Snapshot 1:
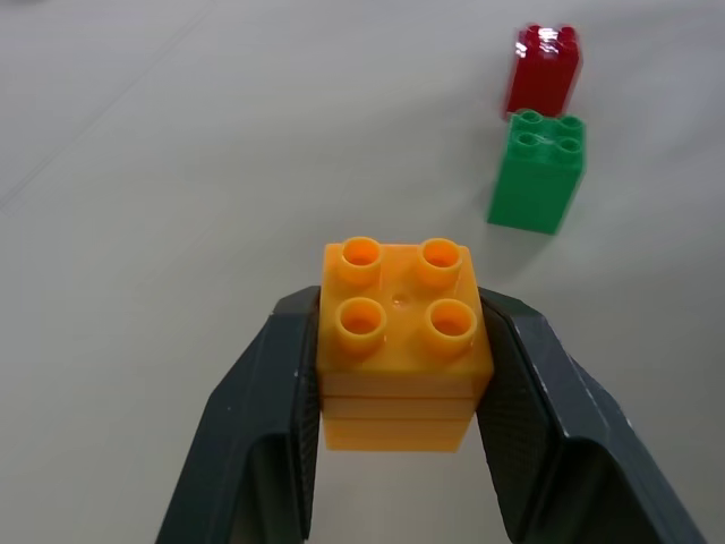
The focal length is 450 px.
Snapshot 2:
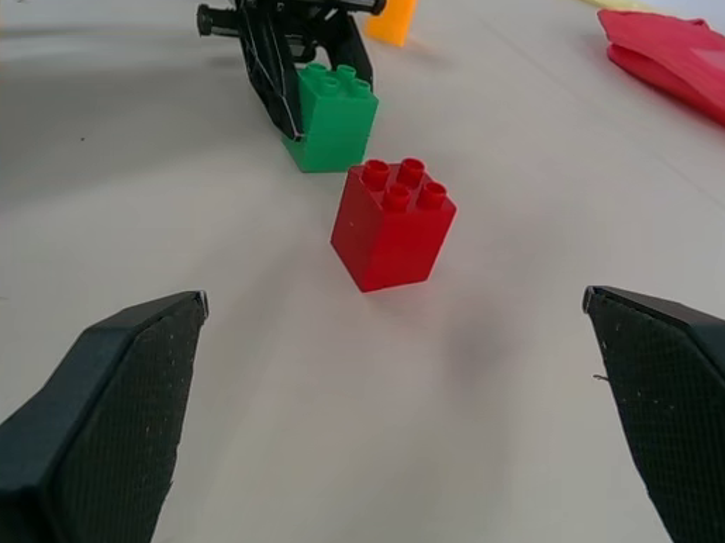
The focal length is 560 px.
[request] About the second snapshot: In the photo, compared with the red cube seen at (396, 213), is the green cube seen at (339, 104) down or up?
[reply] up
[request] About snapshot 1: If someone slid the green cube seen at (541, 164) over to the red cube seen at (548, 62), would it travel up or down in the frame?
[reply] up
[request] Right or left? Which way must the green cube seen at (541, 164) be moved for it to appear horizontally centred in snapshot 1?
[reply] left
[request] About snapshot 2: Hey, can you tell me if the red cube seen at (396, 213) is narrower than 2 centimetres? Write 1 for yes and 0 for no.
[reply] 0
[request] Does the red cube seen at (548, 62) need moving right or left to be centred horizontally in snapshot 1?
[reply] left
